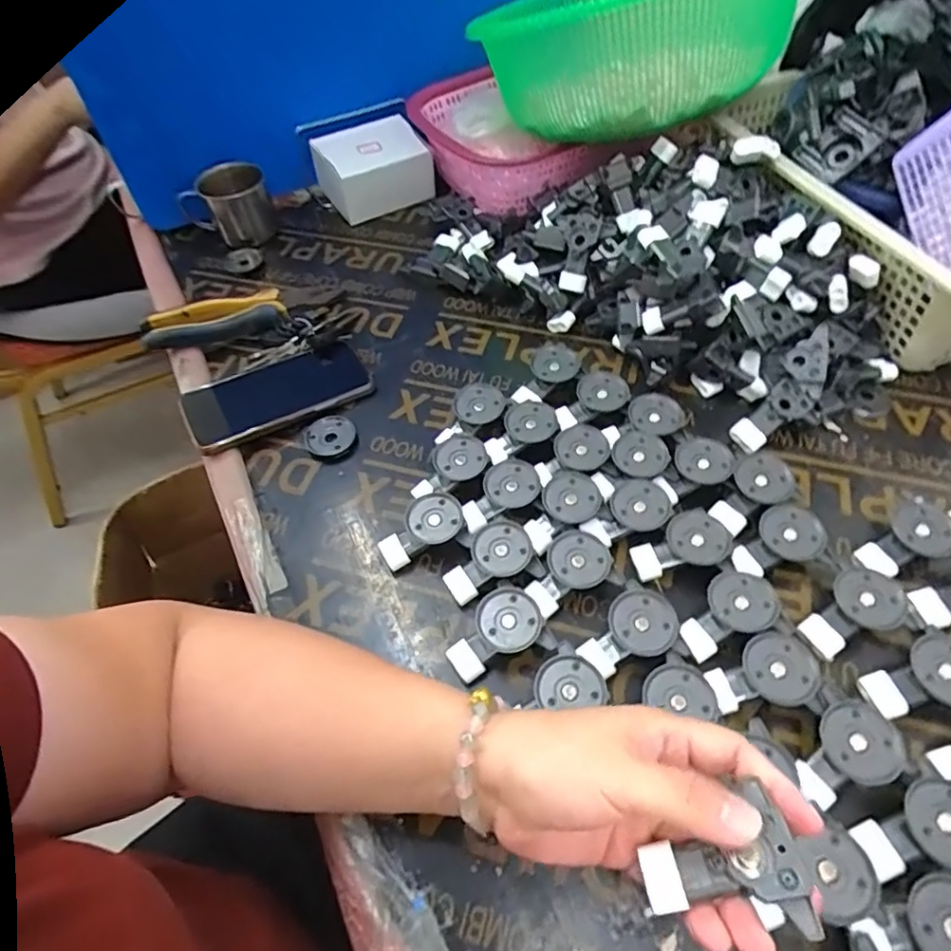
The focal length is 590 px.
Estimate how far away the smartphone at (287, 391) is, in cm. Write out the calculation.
Opposite edges: (187, 427), (365, 367)
Real span across the view ≈ 17.2 cm
Span in the image = √((365 − 187)² + (427 − 367)²) = 188 px
Depth = focal length × real span ÷ span in the image = 590 × 17.2 ÷ 188 = 54.0 cm
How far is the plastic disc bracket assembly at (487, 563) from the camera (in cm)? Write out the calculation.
Opposite edges: (444, 583), (528, 534)
Real span across the view ≈ 7.1 cm
Span in the image = √((528 − 444)² + (583 − 534)²) = 97 px
Depth = focal length × real span ÷ span in the image = 590 × 7.1 ÷ 97 = 43.2 cm
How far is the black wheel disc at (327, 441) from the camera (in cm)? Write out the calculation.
Opposite edges: (302, 438), (358, 438)
Real span across the view ≈ 4.9 cm
Span in the image = 358 − 302 = 56 px
Depth = focal length × real span ÷ span in the image = 590 × 4.9 ÷ 56 = 51.6 cm
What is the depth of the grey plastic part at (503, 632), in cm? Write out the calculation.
Opposite edges: (447, 659), (557, 590)
Real span across the view ≈ 8.8 cm
Span in the image = √((557 − 447)² + (659 − 590)²) = 130 px
Depth = focal length × real span ÷ span in the image = 590 × 8.8 ÷ 130 = 39.9 cm
